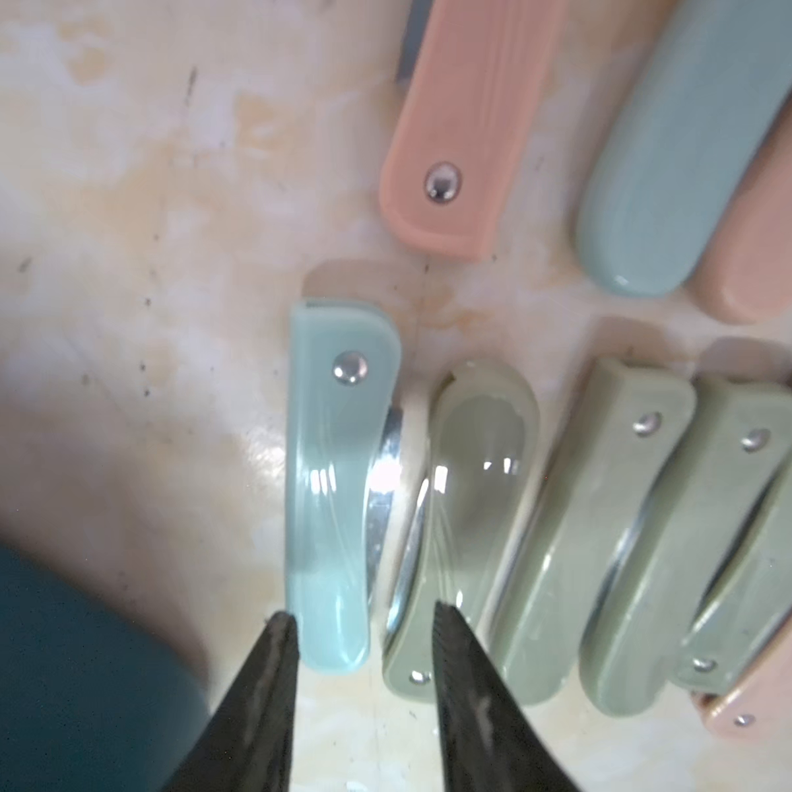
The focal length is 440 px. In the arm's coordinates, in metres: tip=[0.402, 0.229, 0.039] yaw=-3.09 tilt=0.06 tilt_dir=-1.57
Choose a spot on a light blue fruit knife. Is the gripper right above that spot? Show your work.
Light blue fruit knife: pixel (336, 480)
Spot straight below the gripper: (371, 578)
Gap right in the picture: about -0.008 m
Gap up in the picture: about 0.028 m
Picture right, in the arm's axes = (cos(yaw), sin(yaw)) = (cos(-3.09), sin(-3.09)) = (-0.999, -0.052)
Picture up, in the arm's axes = (-sin(yaw), cos(yaw)) = (0.052, -0.999)
Move = gap right * picture right + gap up * picture up = -0.008 * (-0.999, -0.052) + 0.028 * (0.052, -0.999) = (0.009, -0.028) m
Goal = tip + move = (0.402, 0.229) + (0.009, -0.028) = (0.411, 0.201) m
Distance to move = sqrt(0.009^2 + (-0.028)^2) = 0.029 m
Lined up (within 0.02 m)? 0.029 >= 0.02, so no
